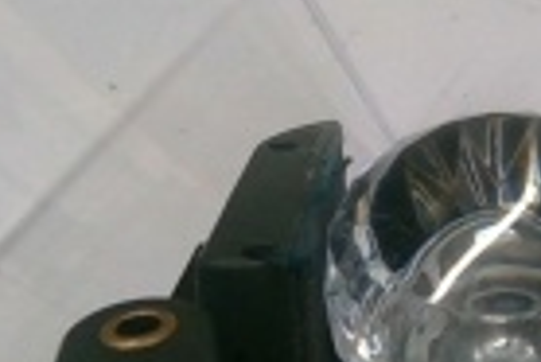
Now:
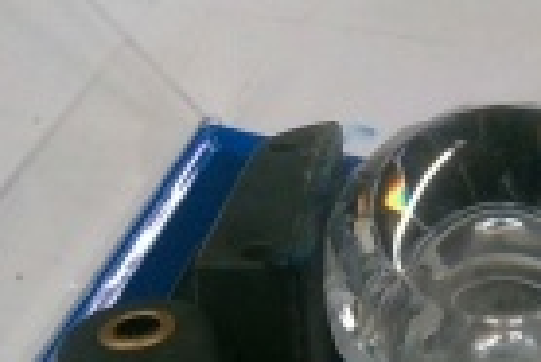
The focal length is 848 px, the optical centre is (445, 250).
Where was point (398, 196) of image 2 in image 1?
moved
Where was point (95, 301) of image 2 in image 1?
out of view
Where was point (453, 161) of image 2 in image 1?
moved
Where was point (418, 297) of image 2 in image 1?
moved
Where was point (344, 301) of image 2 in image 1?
moved
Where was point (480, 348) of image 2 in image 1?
moved
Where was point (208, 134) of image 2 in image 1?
hidden
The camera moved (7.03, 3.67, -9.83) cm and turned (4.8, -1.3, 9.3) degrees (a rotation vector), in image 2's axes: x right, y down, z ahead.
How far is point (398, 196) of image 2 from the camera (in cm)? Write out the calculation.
Match in image 1: it moved, so can't triangulate
Depth by eye ≈ 9.1 cm
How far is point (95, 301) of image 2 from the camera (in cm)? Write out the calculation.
Match in image 1: out of view, so can't triangulate
Depth by eye ≈ 24.0 cm
